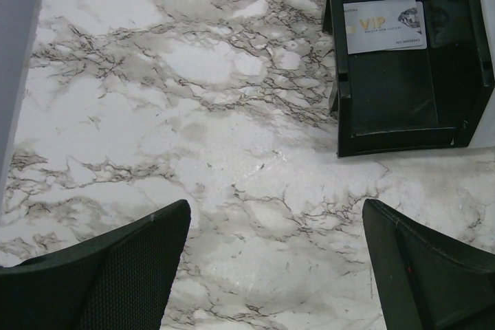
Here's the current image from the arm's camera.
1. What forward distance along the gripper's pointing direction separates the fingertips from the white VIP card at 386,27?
9.1 inches.
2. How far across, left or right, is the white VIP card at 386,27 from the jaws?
For the white VIP card at 386,27: 4.3 inches right.
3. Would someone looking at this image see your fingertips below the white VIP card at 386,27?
Yes.
